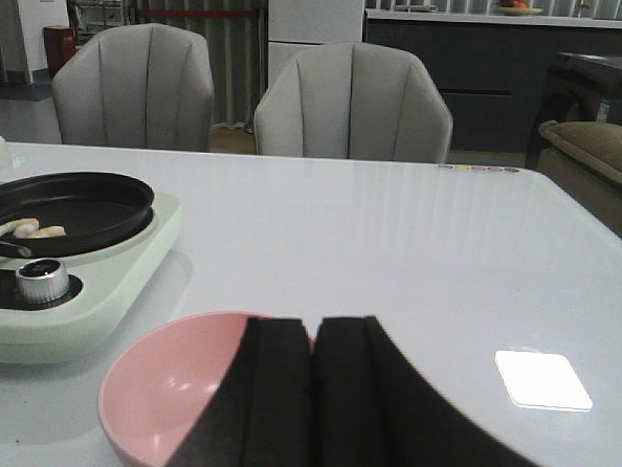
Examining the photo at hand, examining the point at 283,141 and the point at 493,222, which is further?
the point at 283,141

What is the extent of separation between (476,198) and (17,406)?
637mm

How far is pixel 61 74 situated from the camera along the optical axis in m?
1.506

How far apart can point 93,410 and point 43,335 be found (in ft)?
0.205

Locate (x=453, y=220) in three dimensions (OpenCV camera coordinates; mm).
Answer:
(192, -18, 697)

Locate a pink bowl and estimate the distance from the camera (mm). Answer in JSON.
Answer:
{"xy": [171, 391], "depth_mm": 338}

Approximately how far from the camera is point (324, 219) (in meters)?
0.679

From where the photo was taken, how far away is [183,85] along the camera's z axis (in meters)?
1.539

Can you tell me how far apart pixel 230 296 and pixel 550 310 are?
306 millimetres

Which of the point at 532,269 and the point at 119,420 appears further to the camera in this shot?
the point at 532,269

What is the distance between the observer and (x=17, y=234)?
1.495 feet

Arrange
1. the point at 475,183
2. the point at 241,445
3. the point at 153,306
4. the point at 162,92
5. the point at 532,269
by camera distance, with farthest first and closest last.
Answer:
the point at 162,92 > the point at 475,183 > the point at 532,269 > the point at 153,306 > the point at 241,445

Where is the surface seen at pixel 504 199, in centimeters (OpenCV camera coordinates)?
(28.8, -5.1, 77.6)

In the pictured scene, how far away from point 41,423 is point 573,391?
15.07 inches

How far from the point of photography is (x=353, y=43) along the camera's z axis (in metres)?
1.338

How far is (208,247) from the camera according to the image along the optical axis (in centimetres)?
58.7

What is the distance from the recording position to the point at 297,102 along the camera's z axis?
4.281 feet

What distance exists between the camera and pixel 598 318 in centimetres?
49.4
